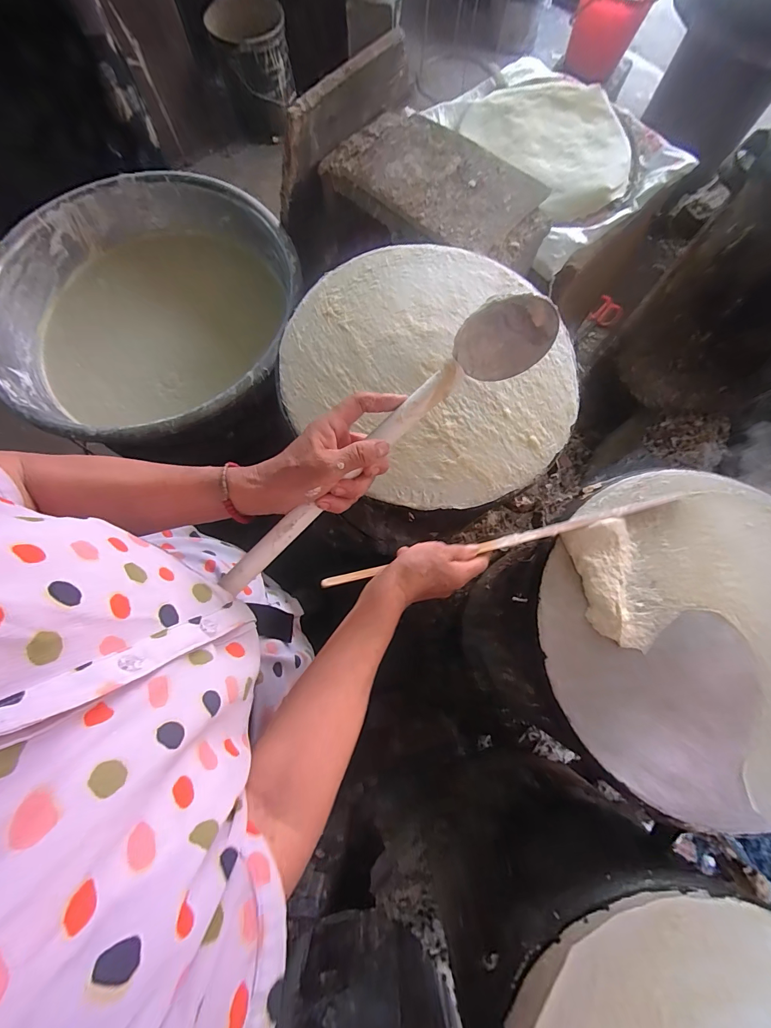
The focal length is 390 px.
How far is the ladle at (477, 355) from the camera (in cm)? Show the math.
Edge pixels: (219, 581), (557, 310)
Physical span ≈ 38.1 cm
Span in pixels = sqrt((557 - 219)^2 + (581 - 310)^2) = 433 px
Depth = focal length * physical span / span in pixels = 390 * 38.1 / 433 = 34.3 cm
